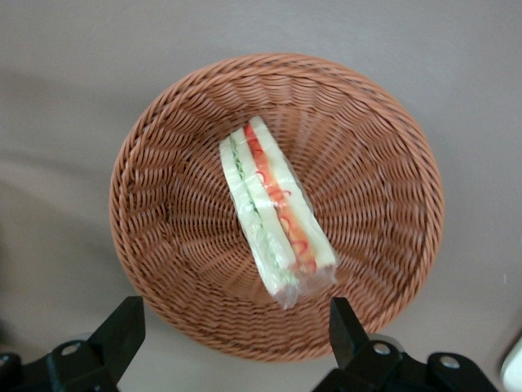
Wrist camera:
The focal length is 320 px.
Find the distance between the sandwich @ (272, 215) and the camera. 22.7 centimeters
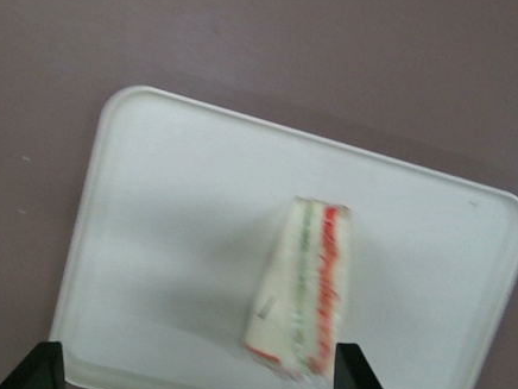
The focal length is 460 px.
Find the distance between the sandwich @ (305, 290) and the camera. 33.3 centimeters
